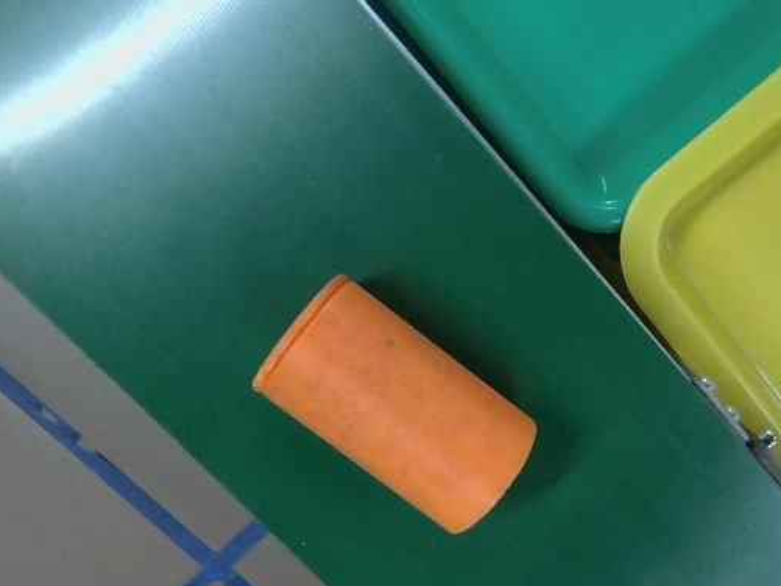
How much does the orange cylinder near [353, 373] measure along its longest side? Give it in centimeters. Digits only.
8.2
